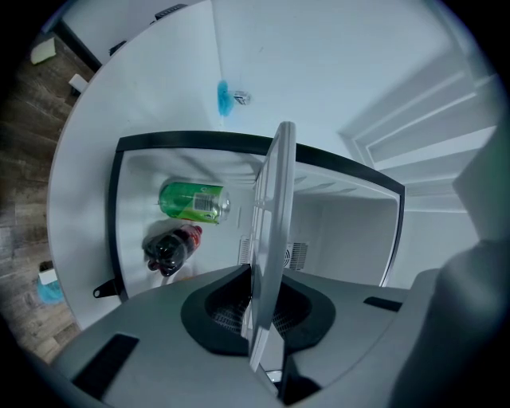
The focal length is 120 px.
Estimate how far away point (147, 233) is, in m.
0.14
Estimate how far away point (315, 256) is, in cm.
32.9
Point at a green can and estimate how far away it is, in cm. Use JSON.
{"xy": [194, 201], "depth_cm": 16.6}
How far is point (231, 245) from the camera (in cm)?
31.6
